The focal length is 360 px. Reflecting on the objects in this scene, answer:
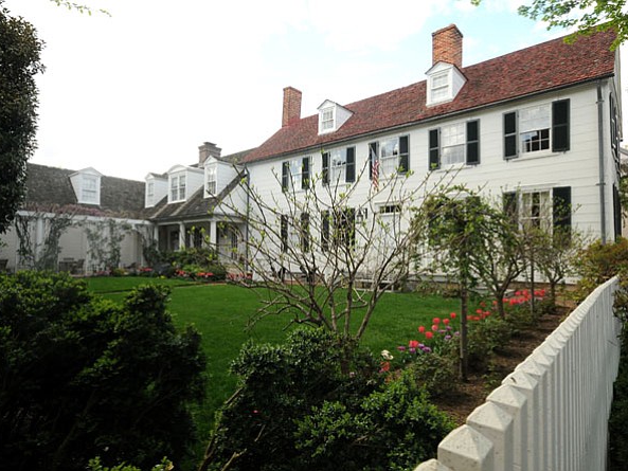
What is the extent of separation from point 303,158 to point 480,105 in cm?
801

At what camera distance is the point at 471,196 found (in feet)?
14.3

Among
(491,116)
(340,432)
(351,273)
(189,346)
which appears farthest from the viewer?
(491,116)

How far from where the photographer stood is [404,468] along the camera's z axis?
1536mm

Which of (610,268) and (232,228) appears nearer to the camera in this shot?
(232,228)

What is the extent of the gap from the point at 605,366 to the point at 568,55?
12.2 metres

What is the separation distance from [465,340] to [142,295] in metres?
3.31

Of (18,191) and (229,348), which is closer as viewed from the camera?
(229,348)

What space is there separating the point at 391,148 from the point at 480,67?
4627 mm

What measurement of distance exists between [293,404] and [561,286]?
960 cm

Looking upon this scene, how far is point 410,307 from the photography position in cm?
812

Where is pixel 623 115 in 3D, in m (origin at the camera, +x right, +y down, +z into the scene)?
(14.91, -5.77, 16.83)

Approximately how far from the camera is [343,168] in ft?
50.6

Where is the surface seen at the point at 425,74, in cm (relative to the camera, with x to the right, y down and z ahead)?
(424, -612, 1348)

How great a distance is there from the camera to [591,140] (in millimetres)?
9730

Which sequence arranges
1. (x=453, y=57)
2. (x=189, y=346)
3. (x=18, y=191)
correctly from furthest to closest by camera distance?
1. (x=453, y=57)
2. (x=18, y=191)
3. (x=189, y=346)

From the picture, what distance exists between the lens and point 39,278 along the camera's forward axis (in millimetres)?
2743

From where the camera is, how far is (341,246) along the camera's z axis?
10.8 feet

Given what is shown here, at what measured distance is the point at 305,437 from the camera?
6.10 feet

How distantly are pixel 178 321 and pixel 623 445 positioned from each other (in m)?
6.42

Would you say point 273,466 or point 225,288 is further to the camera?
point 225,288

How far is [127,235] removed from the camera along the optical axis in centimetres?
2248

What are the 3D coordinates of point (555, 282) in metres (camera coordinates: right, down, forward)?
(4.92, 0.95, 7.15)
